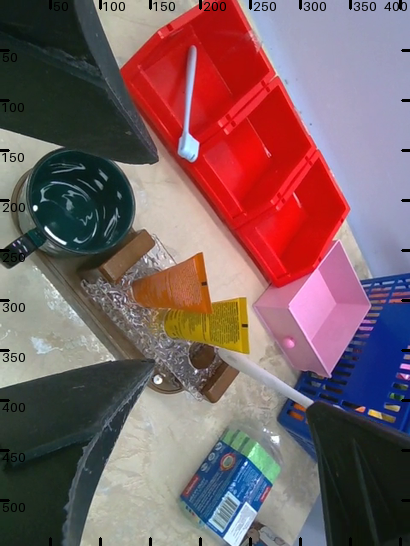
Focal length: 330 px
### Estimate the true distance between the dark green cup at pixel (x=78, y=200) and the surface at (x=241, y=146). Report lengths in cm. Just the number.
29.0

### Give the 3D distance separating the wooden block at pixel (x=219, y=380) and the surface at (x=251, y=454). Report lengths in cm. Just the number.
15.3

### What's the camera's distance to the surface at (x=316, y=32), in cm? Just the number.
53.2

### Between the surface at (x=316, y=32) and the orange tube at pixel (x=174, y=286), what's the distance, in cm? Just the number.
52.3

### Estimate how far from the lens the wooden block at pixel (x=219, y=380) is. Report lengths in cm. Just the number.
35.7

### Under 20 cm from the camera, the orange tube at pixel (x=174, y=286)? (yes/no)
No.

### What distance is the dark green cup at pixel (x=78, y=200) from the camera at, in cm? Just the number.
33.1

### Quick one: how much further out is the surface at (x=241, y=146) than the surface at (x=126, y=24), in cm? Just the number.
10.0

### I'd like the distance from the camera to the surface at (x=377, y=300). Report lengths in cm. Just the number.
59.7

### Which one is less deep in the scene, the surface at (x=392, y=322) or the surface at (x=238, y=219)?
surface at (x=238, y=219)

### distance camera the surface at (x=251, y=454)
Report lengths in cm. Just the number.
43.6

